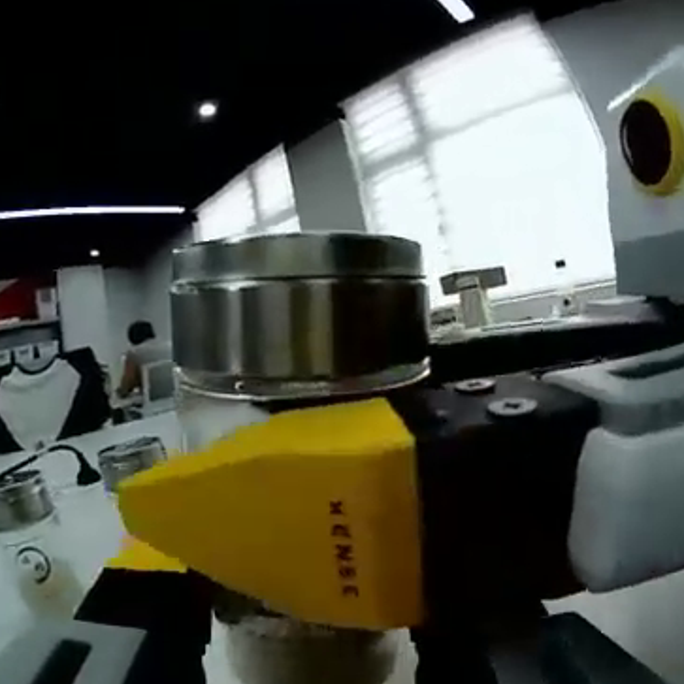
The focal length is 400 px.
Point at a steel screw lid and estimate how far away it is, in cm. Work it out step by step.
Location: (300, 315)
Edge pixels: (299, 234), (299, 394)
Span in pixels = 394 - 234 = 160 px
Physical span ≈ 2.9 cm
Depth = focal length * physical span / span in pixels = 400 * 2.9 / 160 = 7.2 cm
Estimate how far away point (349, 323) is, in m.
0.071
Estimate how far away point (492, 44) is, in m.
1.761
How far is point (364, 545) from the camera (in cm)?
4.1
